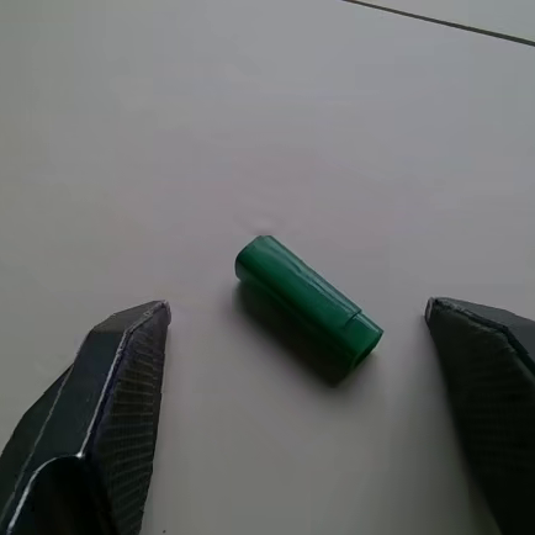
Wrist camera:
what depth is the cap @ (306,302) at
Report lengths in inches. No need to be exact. Depth: 4 in.
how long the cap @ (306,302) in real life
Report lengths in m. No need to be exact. Maybe 0.03 m.
